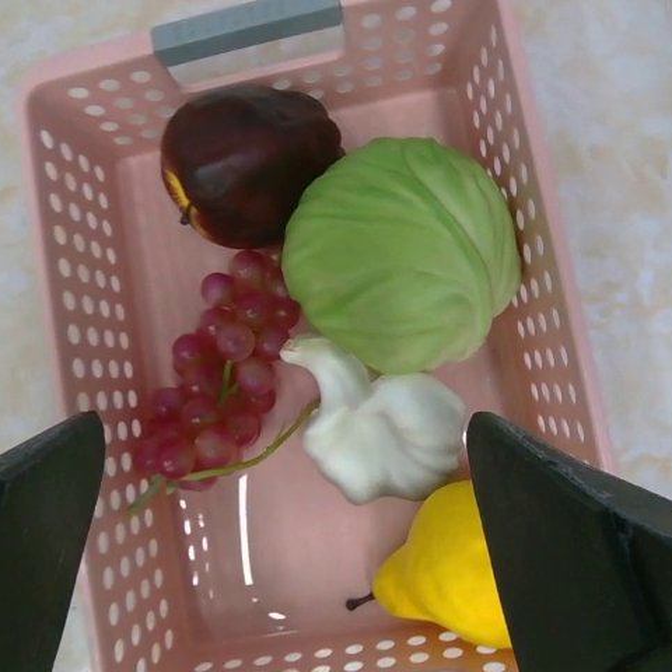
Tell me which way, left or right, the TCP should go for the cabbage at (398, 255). right
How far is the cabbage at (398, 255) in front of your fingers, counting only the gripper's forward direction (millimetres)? 88 millimetres
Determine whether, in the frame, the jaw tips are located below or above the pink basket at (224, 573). above
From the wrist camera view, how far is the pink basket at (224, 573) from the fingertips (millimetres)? 198 millimetres
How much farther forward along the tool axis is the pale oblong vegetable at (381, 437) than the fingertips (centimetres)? 6.6 centimetres
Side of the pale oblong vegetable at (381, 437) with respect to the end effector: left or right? right
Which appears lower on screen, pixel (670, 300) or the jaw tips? the jaw tips
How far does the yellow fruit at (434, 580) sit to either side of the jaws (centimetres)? right 5.7 centimetres
